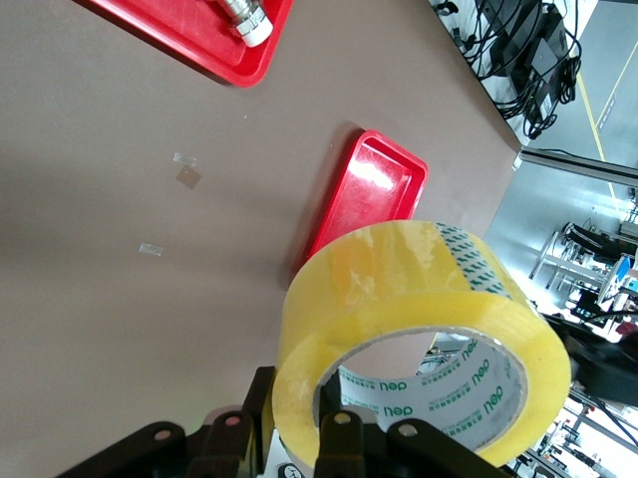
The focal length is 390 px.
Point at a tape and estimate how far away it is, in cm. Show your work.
Pixel: (400, 278)
Edge pixels: (280, 342), (561, 344)
Span in pixels = √((561 − 280)² + (344 − 342)²) = 281 px
True span ≈ 9.5 cm
Depth = focal length × true span / span in pixels = 390 × 9.5 / 281 = 13.2 cm
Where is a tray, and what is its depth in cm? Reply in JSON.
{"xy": [186, 29], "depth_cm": 46.0}
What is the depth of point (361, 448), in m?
0.10
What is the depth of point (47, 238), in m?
0.44
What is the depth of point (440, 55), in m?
0.81
